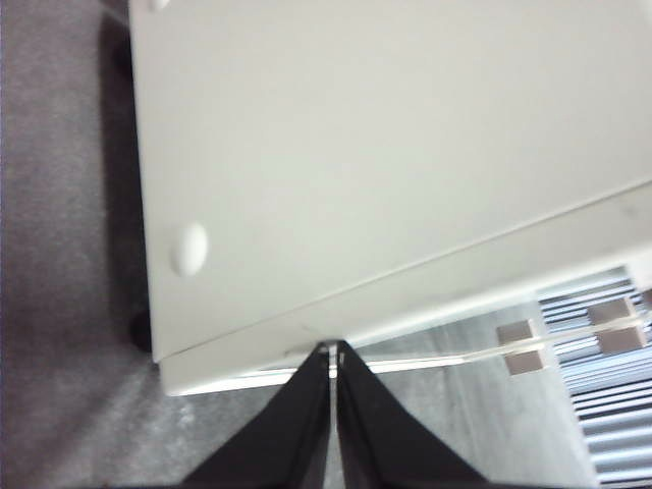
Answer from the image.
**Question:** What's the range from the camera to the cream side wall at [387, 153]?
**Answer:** About 12.7 cm.

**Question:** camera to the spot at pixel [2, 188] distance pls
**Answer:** About 17.9 cm.

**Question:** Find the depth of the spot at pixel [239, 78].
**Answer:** About 16.6 cm.

